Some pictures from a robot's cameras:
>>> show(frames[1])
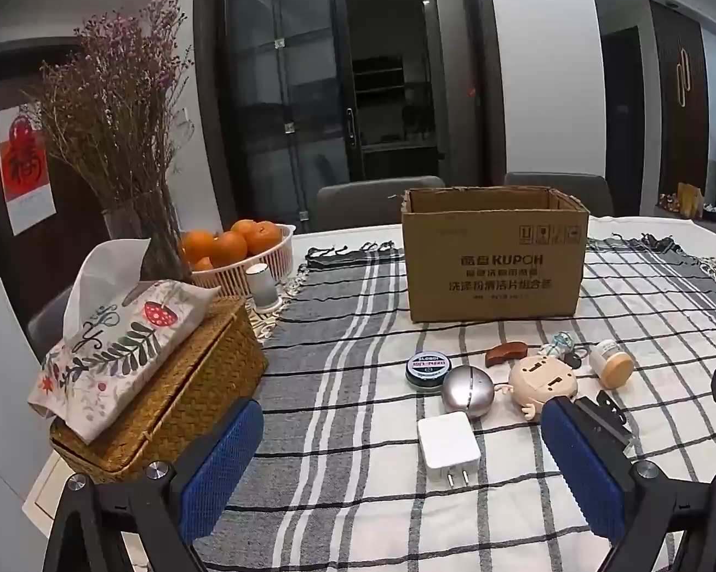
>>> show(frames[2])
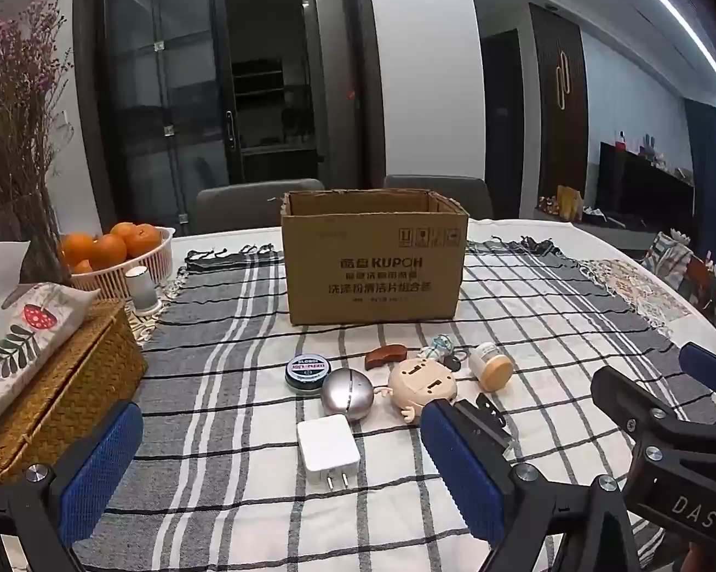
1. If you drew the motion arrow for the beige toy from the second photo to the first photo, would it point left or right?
right
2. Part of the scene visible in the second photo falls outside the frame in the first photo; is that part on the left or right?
right
